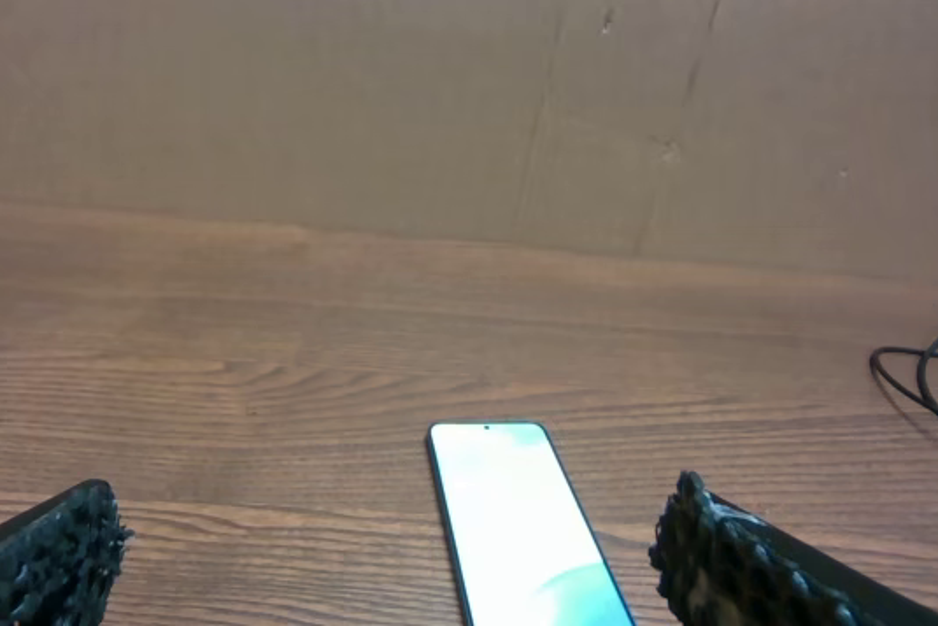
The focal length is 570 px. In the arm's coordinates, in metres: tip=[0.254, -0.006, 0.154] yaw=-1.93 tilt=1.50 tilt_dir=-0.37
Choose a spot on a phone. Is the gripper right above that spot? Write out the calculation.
Phone: at (533, 576)
Spot straight below the gripper: below the picture
Offset right in the picture ≈ 0.084 m
Offset up in the picture ≈ 0.105 m
Picture right, in the arm's axes = (cos(yaw), sin(yaw)) = (cos(-1.93), sin(-1.93)) = (-0.352, -0.936)
Picture up, in the arm's axes = (-sin(yaw), cos(yaw)) = (0.936, -0.352)
Move = offset right * picture right + offset up * picture up = 0.084 * (-0.352, -0.936) + 0.105 * (0.936, -0.352) = (0.069, -0.116) m
Target = tip + move = (0.254, -0.006) + (0.069, -0.116) = (0.323, -0.122) m
Distance to move = sqrt(0.069^2 + (-0.116)^2) = 0.135 m
Lined up (within 0.02 m)? 0.135 >= 0.02, so no
